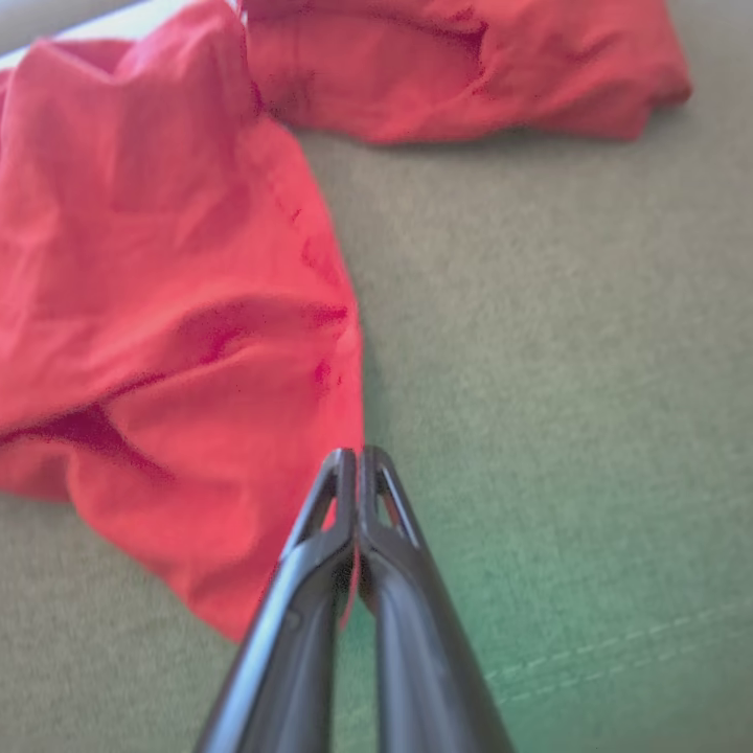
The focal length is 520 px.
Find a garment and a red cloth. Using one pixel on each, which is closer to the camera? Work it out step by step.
Garment: pixel (35, 306), depth ≈ 14.5 cm
Red cloth: pixel (387, 71), depth ≈ 17.0 cm
Comparison: 14.5 < 17.0
Closer to the camera: garment
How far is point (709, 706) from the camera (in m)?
0.12
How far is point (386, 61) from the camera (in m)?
0.17
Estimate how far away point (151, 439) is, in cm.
13.8
